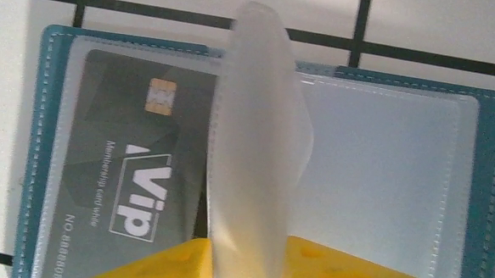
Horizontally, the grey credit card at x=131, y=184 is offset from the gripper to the left.
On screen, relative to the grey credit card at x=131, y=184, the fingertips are lower.
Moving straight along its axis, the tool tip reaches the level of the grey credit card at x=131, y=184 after 23 mm.
